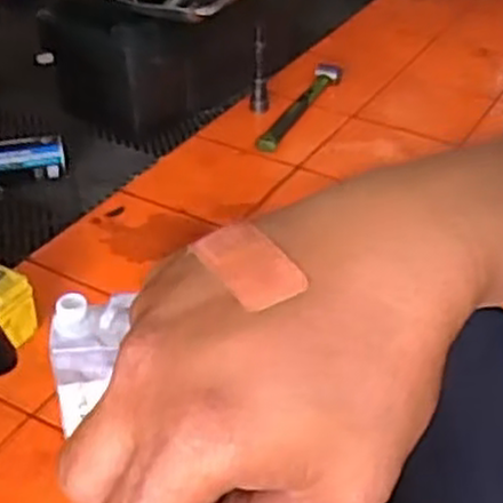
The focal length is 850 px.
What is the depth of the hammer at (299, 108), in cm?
150.5
